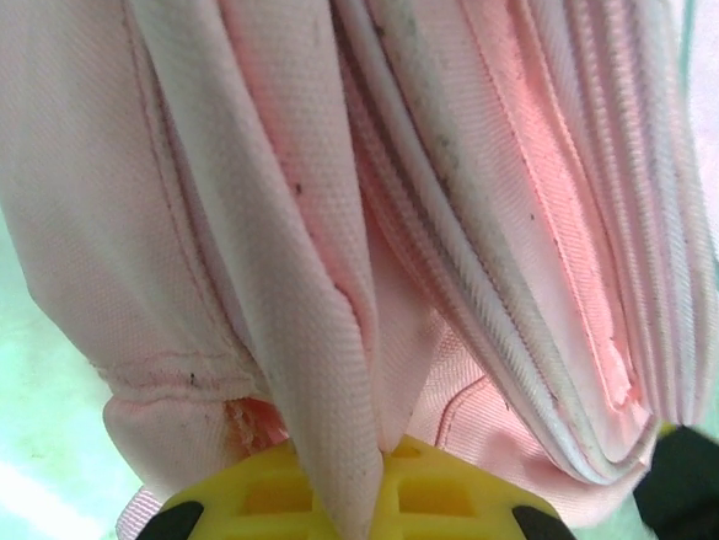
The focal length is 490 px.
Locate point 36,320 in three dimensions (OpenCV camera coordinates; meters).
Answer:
(-0.109, 0.017, 0.160)

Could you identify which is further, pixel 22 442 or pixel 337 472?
pixel 22 442

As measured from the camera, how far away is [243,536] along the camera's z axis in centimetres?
5.8

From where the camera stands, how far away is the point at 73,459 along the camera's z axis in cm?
17.5

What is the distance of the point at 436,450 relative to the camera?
0.080 metres

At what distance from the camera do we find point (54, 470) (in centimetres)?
17.2

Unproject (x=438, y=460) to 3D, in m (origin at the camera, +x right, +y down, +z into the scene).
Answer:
(0.012, 0.030, 0.076)

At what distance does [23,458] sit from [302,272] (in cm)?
16.5

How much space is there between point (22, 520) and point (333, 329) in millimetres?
178

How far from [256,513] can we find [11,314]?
0.438 ft

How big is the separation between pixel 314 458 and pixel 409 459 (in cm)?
1.9

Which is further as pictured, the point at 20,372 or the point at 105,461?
the point at 105,461

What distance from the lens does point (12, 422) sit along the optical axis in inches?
6.37

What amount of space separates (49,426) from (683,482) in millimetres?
282

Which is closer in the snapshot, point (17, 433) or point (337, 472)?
point (337, 472)

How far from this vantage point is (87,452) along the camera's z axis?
0.581 ft

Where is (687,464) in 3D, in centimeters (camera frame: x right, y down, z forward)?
(16.2, 9.6, 23.7)

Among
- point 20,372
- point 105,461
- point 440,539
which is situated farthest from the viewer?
point 105,461

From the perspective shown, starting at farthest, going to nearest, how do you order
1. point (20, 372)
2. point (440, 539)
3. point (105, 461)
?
1. point (105, 461)
2. point (20, 372)
3. point (440, 539)

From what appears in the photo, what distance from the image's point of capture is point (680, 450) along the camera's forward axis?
24.0 centimetres

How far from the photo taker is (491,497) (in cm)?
6.6

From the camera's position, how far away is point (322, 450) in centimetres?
6.5
